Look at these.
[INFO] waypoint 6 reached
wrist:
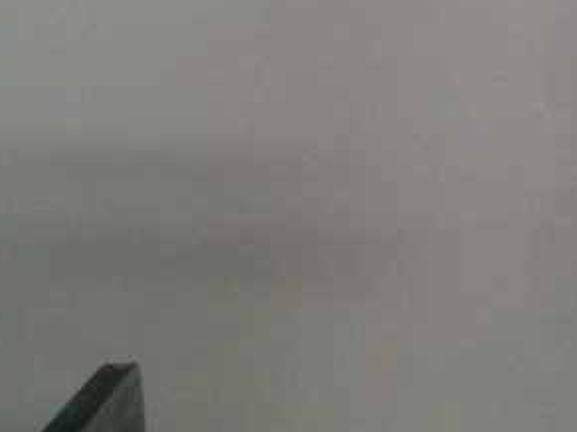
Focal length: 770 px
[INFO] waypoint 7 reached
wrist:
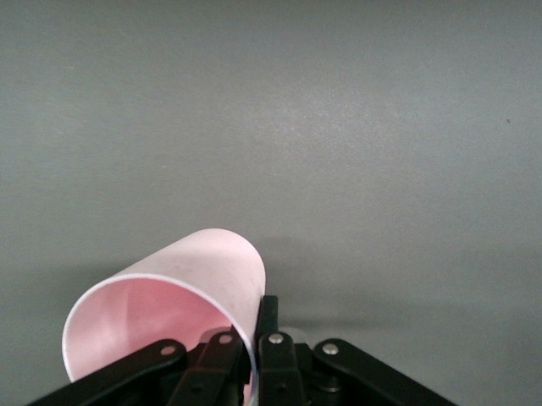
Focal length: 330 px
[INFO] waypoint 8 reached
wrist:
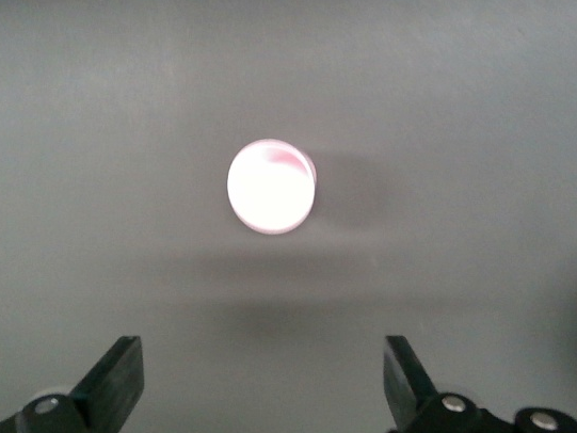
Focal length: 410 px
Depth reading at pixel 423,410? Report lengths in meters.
0.108
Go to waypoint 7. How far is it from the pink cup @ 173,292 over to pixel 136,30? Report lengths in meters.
0.185
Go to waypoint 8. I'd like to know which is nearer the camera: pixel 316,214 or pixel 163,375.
pixel 316,214
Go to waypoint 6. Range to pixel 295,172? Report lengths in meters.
0.635
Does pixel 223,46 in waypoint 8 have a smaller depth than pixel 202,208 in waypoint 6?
yes
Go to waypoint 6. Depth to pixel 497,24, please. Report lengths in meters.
0.568
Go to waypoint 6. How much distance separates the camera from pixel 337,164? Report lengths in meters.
0.627
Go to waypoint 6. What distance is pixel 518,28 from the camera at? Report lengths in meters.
0.566
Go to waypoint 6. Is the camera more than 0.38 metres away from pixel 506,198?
yes
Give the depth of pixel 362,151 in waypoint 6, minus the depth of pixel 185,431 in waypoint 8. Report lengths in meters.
0.110
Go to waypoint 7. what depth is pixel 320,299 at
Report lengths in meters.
0.238
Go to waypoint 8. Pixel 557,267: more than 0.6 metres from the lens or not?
no
